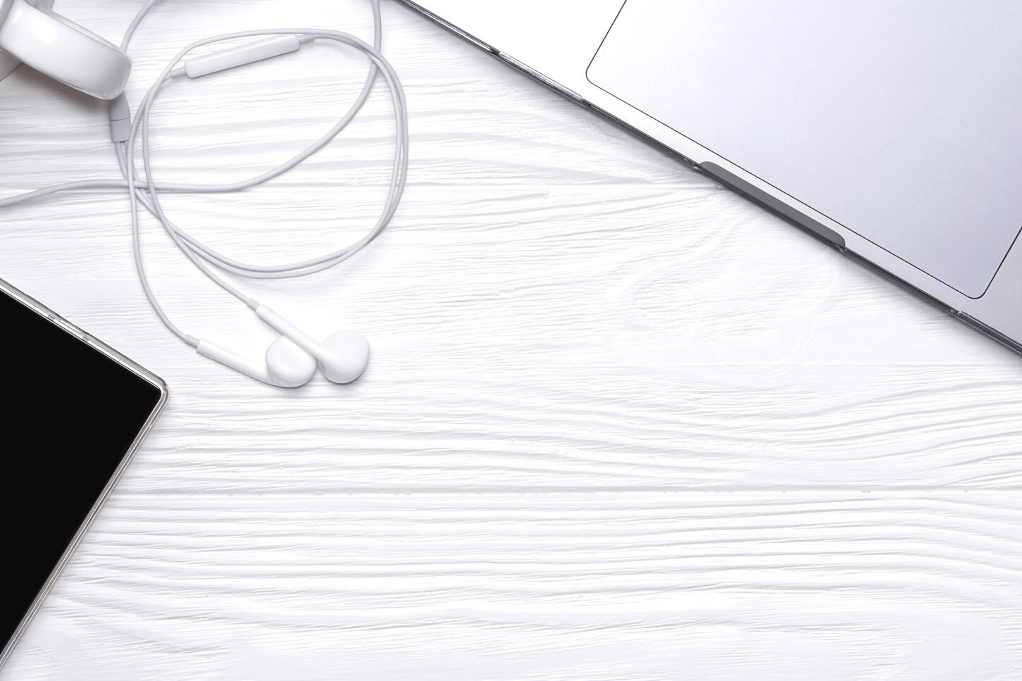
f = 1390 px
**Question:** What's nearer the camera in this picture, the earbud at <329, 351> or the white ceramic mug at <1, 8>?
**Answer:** white ceramic mug

